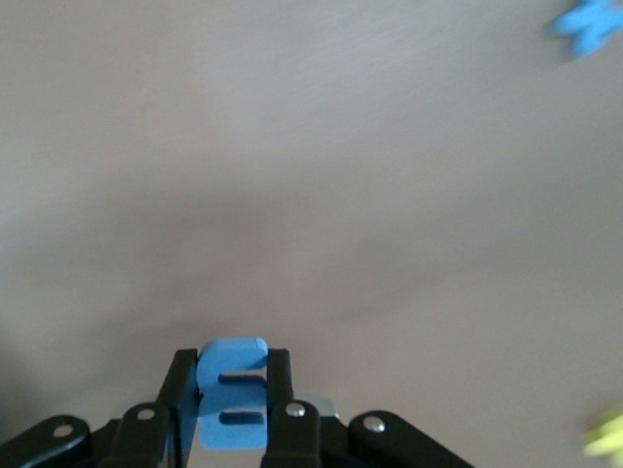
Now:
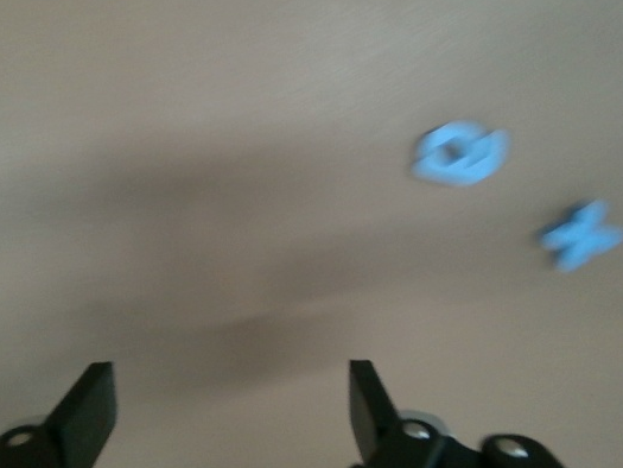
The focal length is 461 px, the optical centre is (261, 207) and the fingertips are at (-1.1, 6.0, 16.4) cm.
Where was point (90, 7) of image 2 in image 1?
out of view
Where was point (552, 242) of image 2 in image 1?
[565, 29]
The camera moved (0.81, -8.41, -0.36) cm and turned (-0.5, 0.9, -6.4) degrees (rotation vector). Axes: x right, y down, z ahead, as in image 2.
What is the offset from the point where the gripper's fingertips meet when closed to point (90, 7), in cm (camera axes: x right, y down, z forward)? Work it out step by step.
Match in image 1: out of view, so can't triangulate
Depth by eye ~ 20.0 cm
Right of the camera = (x - centre x) * depth / focal length = (90 - 261) * 20.0 / 461 = -7.4 cm
Down from the camera = (y - centre y) * depth / focal length = (7 - 207) * 20.0 / 461 = -8.7 cm
Offset = (right, down, depth) - fingertips = (-7.4, -8.7, 20.0) - (-1.1, 6.0, 16.4) = (-6.3, -14.7, 3.6) cm
Between the fingers? no
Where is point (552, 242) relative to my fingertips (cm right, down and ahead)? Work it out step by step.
Match in image 1: (565, 29)
Lens distortion: small
Without the rotation = (565, 29) rotated by (0.5, -0.9, 6.4) degrees = (574, 61)
Parallax in y = 61 - 242 = -181 px
Pixels from centre = 61 - 207 = -146 px
Depth = (focal length * move down - pixels from centre * move ahead) / parallax = (461 * (-8.41) - (-146) * (-0.36)) / (-181) = (-3877.01 - 52.56) / (-181) = -3929.57 / (-181) = 21.7 cm
Right of the camera ~ 13.9 cm
Down from the camera ~ 1.7 cm
Offset = (right, down, depth) - fingertips = (13.9, 1.7, 21.7) - (-1.1, 6.0, 16.4) = (15.0, -4.3, 5.3) cm
Between the fingers? no
